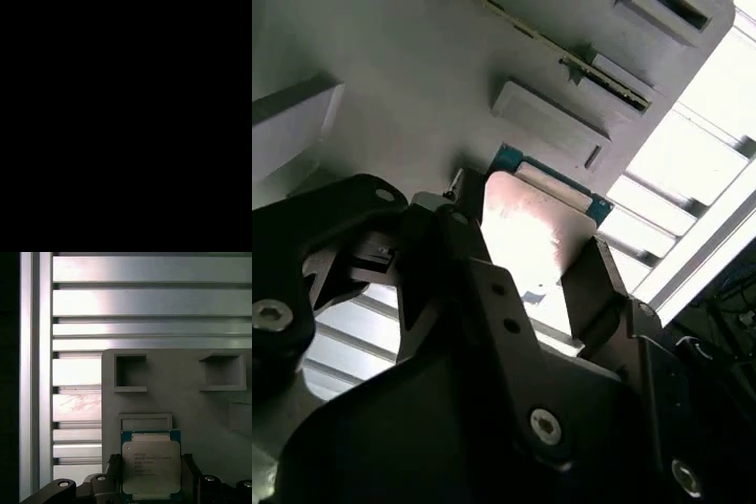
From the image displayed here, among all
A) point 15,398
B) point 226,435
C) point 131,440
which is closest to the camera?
point 131,440

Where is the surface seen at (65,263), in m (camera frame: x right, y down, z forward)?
(-0.069, -0.132, 0.244)

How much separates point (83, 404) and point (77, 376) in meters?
0.032

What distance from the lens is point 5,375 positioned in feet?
3.569

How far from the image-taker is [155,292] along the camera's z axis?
239 mm

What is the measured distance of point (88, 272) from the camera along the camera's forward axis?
0.797 feet

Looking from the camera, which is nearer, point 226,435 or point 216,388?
point 216,388

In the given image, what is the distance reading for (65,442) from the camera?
0.236 metres

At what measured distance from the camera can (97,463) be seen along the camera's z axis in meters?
0.232

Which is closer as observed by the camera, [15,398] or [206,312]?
[206,312]

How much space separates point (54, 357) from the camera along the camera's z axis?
24.2 centimetres

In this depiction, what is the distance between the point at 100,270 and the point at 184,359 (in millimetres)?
140

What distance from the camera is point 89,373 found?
0.237 meters

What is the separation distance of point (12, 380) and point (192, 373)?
1.077m

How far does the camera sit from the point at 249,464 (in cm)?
22.1

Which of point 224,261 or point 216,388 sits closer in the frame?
point 216,388

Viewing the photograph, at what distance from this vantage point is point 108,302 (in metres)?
0.240

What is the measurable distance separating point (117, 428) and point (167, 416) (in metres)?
0.053

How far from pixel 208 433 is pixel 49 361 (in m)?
0.195

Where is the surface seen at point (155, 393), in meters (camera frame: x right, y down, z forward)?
(0.033, 0.017, 0.228)

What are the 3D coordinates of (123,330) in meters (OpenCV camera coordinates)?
(-0.003, -0.054, 0.239)

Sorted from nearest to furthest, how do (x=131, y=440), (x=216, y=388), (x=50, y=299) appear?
1. (x=131, y=440)
2. (x=216, y=388)
3. (x=50, y=299)

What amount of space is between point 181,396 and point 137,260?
0.538ft
